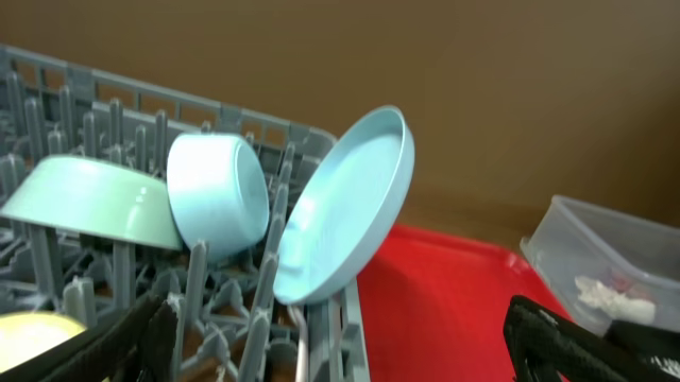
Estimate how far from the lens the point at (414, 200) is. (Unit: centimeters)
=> 61.8 centimeters.
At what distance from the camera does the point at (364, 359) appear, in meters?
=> 0.195 meters.
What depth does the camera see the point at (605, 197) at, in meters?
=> 0.775 meters.
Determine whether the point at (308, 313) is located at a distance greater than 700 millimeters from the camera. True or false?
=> False.
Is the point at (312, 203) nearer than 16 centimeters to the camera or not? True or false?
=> False.
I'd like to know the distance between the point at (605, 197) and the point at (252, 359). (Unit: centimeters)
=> 86.4 centimeters.
